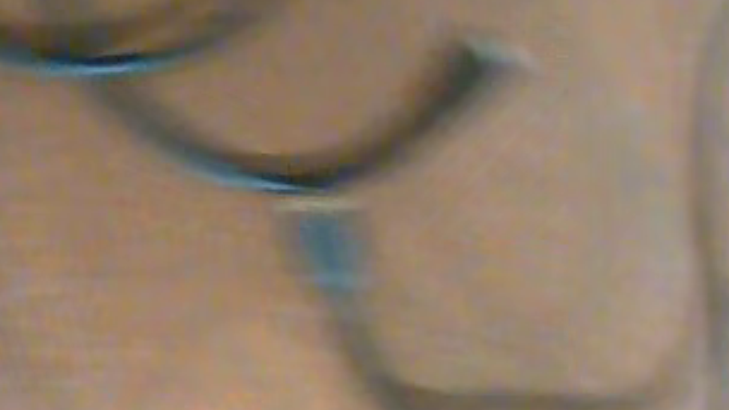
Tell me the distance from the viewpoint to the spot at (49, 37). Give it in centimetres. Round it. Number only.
22
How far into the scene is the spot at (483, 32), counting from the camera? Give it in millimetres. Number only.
290
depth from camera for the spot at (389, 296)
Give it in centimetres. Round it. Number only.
26
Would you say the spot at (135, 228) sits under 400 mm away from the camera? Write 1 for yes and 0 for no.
1
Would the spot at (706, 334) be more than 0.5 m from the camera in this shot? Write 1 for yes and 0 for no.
0
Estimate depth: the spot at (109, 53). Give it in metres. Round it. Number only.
0.22
